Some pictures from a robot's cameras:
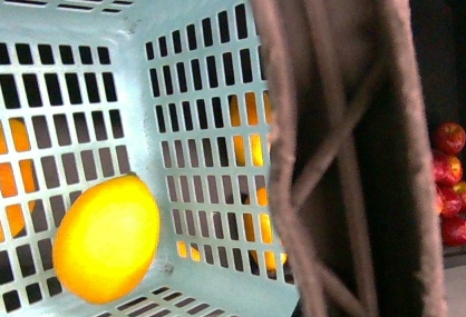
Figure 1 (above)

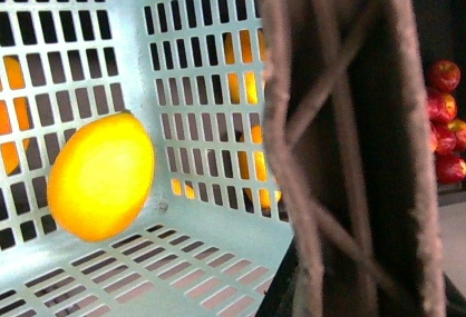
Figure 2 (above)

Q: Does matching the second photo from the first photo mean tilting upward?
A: no
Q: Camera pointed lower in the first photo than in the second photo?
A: no
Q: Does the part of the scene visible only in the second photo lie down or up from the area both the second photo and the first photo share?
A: down
